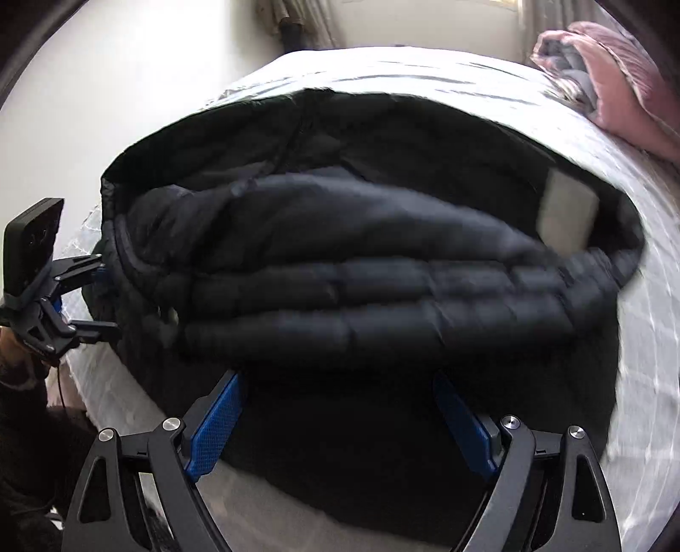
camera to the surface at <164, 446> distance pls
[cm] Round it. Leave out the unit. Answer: 6
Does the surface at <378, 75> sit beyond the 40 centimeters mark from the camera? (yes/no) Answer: Yes
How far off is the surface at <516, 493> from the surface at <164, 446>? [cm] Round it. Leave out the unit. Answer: 10
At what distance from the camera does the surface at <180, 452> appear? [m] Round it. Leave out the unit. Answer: 0.06
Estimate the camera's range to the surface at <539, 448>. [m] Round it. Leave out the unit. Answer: 0.06
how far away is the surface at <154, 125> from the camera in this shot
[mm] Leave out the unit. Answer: 963
